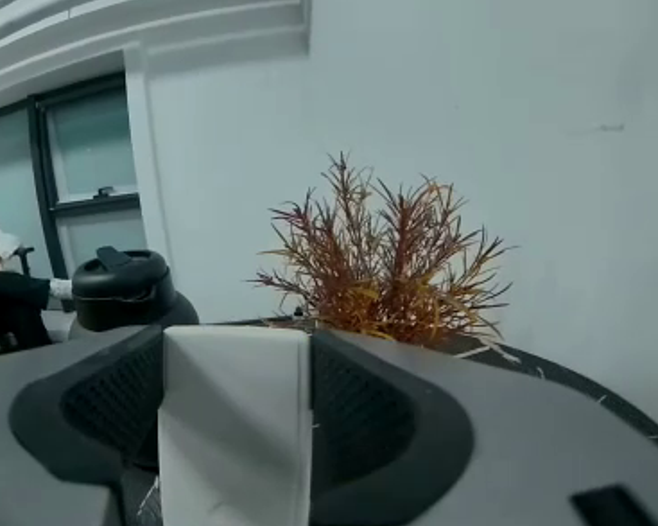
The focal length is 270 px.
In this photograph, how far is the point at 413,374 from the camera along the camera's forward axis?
0.213ft

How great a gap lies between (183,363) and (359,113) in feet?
3.143

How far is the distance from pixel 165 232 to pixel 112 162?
0.723 m

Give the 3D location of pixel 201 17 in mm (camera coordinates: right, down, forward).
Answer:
(-604, -1317, 958)

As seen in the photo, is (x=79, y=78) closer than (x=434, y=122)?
No

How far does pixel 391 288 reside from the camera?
0.235 meters

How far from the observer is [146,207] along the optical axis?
1231 mm

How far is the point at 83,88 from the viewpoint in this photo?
1031 millimetres

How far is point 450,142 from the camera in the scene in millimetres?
513

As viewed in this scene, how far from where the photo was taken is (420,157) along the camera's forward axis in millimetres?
621

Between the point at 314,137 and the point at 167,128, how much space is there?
2.681 ft

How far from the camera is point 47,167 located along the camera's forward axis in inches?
44.65

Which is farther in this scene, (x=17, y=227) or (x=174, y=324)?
(x=17, y=227)

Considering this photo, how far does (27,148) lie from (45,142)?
0.538ft

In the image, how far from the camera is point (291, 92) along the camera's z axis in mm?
1244

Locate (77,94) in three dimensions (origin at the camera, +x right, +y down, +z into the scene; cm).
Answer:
(-161.2, -107.2, 103.2)

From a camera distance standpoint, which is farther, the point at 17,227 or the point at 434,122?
the point at 17,227

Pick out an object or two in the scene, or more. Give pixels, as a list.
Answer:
- white remote control (237, 460)
